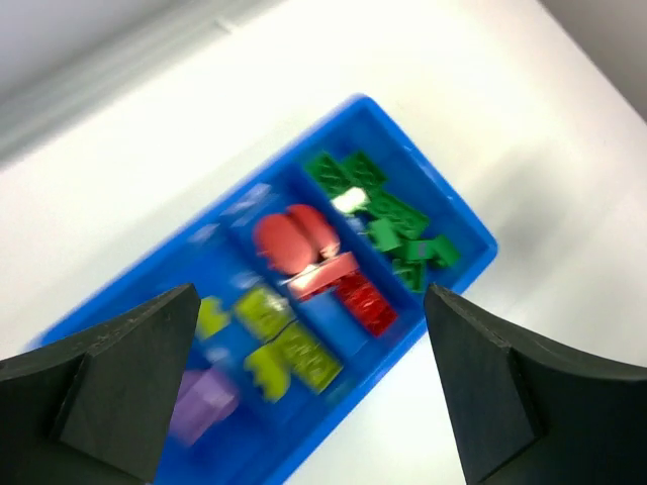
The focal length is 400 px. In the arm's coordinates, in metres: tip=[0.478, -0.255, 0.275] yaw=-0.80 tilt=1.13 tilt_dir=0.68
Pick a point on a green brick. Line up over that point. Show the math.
Green brick: pixel (409, 221)
Where the gripper would land: (274, 324)
Gap right in the picture: about 0.134 m
Gap up in the picture: about 0.102 m
Picture right, in the arm's axes = (cos(yaw), sin(yaw)) = (cos(-0.80), sin(-0.80)) = (0.697, -0.717)
Picture up, in the arm's axes = (-sin(yaw), cos(yaw)) = (0.717, 0.697)
Move = gap right * picture right + gap up * picture up = 0.134 * (0.697, -0.717) + 0.102 * (0.717, 0.697) = (0.167, -0.025) m
Goal = tip + move = (0.478, -0.255) + (0.167, -0.025) = (0.645, -0.280) m
Length of the move = sqrt(0.167^2 + (-0.025)^2) = 0.169 m
Already lined up (within 0.02 m)? 0.169 >= 0.02, so no
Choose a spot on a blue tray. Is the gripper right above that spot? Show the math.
Blue tray: pixel (259, 445)
Where the gripper would land: (274, 324)
Gap right in the picture: about -0.011 m
Gap up in the picture: about -0.109 m
Picture right, in the arm's axes = (cos(yaw), sin(yaw)) = (cos(-0.80), sin(-0.80)) = (0.697, -0.717)
Picture up, in the arm's axes = (-sin(yaw), cos(yaw)) = (0.717, 0.697)
Move = gap right * picture right + gap up * picture up = -0.011 * (0.697, -0.717) + (-0.109) * (0.717, 0.697) = (-0.086, -0.068) m
Goal = tip + move = (0.478, -0.255) + (-0.086, -0.068) = (0.392, -0.323) m
Length of the move = sqrt((-0.086)^2 + (-0.068)^2) = 0.110 m
Lined up (within 0.02 m)? 0.110 >= 0.02, so no
